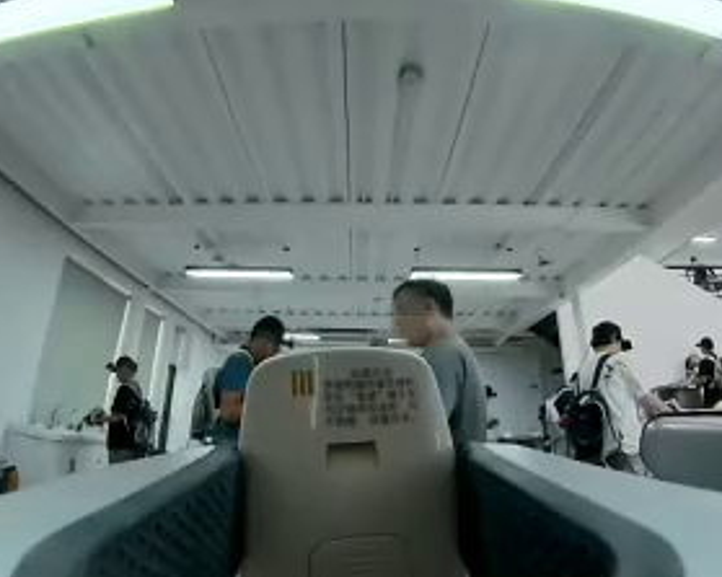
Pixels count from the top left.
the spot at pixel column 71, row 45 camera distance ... 164 cm
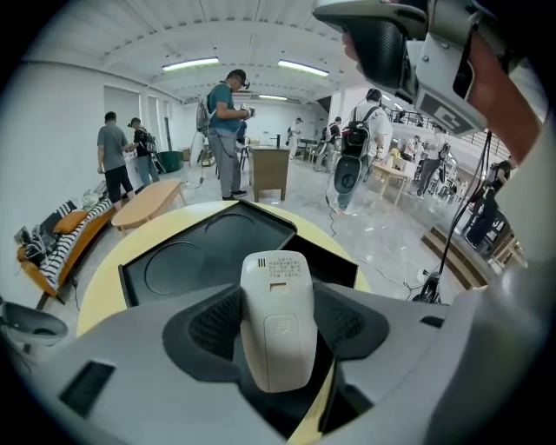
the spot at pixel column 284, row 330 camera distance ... 8 cm
